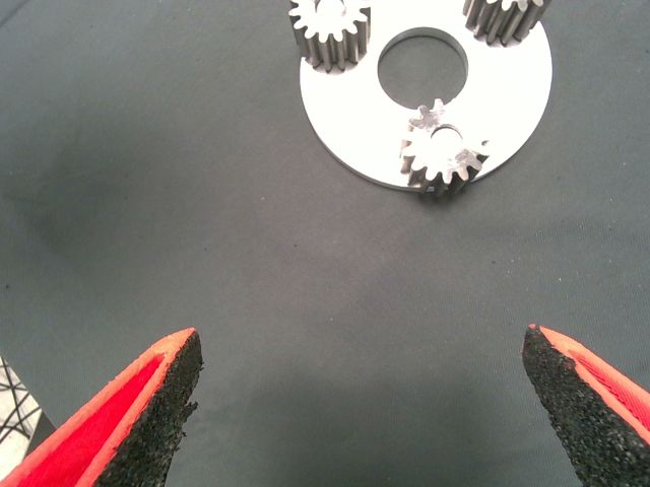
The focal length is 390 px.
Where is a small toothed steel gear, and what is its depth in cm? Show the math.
Location: (434, 171)
Endpoints: (408, 128), (468, 181)
Size in the image = √((468 − 408)² + (181 − 128)²) = 80 px
True size ≈ 4.0 cm
Depth = focal length × true size ÷ size in the image = 390 × 4.0 ÷ 80 = 19.5 cm
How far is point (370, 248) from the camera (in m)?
0.213
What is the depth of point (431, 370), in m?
0.202
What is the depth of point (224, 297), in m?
0.217
